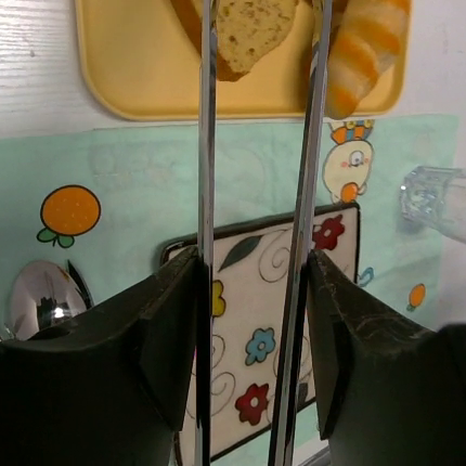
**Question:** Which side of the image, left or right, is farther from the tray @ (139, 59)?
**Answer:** right

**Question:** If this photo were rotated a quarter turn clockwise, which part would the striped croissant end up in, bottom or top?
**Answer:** bottom

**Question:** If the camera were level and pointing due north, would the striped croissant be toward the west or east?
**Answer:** east

